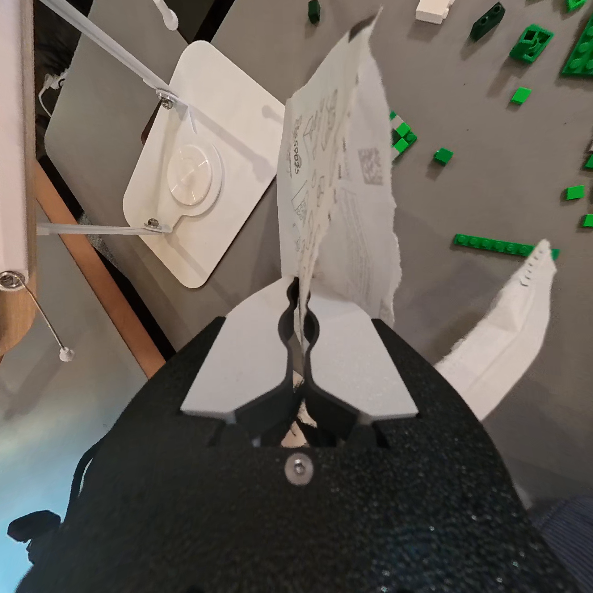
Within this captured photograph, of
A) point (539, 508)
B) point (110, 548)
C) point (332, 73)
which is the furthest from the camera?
point (539, 508)

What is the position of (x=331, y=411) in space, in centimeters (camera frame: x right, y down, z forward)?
(1.0, 3.2, 6.9)

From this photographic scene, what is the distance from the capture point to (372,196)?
0.086 meters

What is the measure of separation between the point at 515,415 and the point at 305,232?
23.4cm

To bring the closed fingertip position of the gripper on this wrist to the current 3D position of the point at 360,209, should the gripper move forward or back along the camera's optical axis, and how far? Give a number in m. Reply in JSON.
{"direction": "back", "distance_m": 0.054}

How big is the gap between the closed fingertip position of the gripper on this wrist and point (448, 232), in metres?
0.142

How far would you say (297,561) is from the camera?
3.9 centimetres

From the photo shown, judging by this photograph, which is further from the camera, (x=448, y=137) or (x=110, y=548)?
(x=448, y=137)

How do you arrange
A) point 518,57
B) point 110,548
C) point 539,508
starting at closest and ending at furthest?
point 110,548 < point 518,57 < point 539,508

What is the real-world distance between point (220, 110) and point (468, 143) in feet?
0.762

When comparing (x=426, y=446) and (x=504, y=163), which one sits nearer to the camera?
(x=426, y=446)

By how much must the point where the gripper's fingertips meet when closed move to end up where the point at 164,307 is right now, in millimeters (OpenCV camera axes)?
(-182, 24, 198)

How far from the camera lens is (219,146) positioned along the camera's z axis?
26.5 centimetres

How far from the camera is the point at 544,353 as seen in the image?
0.623 feet

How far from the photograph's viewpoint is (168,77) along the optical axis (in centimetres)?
28.0

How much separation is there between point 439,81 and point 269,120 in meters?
0.144

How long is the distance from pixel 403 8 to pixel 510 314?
23.8cm

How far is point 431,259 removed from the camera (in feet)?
0.688

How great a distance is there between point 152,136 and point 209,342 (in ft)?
1.070

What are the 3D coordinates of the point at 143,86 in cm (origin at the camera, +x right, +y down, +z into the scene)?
(-18.1, -25.0, 29.5)

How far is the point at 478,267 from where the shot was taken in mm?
198

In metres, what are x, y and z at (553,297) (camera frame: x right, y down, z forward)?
(0.189, 0.001, 0.183)

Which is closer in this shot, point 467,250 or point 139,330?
point 467,250

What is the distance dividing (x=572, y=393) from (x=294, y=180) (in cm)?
25.4

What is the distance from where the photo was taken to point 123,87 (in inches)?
12.07

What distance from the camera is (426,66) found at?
0.622 feet

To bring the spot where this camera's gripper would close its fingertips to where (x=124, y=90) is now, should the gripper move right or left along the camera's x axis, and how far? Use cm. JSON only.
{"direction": "left", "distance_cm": 21.3}
